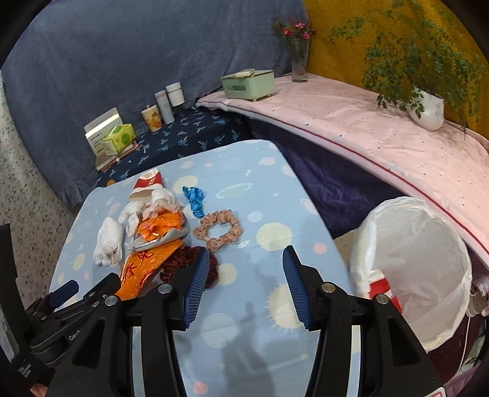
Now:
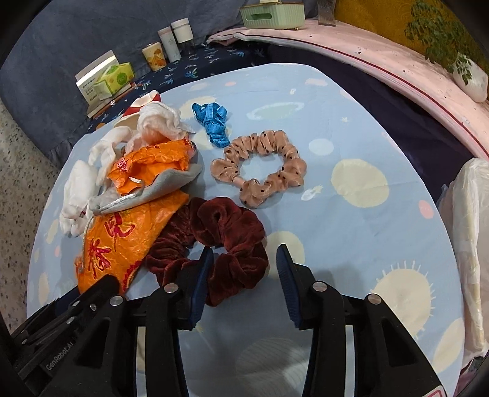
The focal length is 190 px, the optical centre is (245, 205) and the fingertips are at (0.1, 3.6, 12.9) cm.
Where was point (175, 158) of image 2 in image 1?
[174, 224]
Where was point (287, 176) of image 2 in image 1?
[228, 237]
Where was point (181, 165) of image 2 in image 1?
[178, 227]
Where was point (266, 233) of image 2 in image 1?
[218, 264]
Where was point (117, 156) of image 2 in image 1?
[139, 220]
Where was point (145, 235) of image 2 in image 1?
[160, 258]
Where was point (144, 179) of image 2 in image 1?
[159, 234]
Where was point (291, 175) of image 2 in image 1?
[230, 236]
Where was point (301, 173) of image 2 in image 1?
[238, 234]
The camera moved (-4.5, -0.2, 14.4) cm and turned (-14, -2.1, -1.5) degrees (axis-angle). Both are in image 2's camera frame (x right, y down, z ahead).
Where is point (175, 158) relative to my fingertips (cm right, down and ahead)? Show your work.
Same point in image 1: (174, 224)
Lens distortion: too large to triangulate
Estimated depth ≈ 13.9 cm
Right of the camera ≈ -5.5 cm
Down from the camera ≈ -3.7 cm
From the fingertips = (right, down, depth) - fingertips = (-5.5, -3.7, 13.9) - (0.1, 3.6, 12.9) = (-5.6, -7.3, 1.0) cm
Is that point where the fingertips would close? no
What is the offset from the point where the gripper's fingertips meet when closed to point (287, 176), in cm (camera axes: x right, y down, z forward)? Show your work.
Same point in image 1: (228, 237)
Lens distortion: small
With the camera's turn undone = (228, 237) rotated by (14, 2.1, 1.5) degrees = (235, 190)
Shift in x = 235 - 287 = -52 px
Pixels from centre = 235 - 245 = -10 px
Depth = (focal length · move right - pixels from centre · move ahead) / shift = (190 · (-4.5) - (-10) · 14.4) / (-52) = (-855 - (-144)) / (-52) = -711 / (-52) = 13.7 cm
Right of the camera = (x - centre x) · depth / focal length = (287 - 245) · 13.7 / 190 = 3.0 cm
Down from the camera = (y - centre y) · depth / focal length = (176 - 205) · 13.7 / 190 = -2.1 cm
From the fingertips = (right, down, depth) - fingertips = (3.0, -2.1, 13.7) - (0.1, 3.6, 12.9) = (2.9, -5.7, 0.8) cm
Is that point where the fingertips would close? no
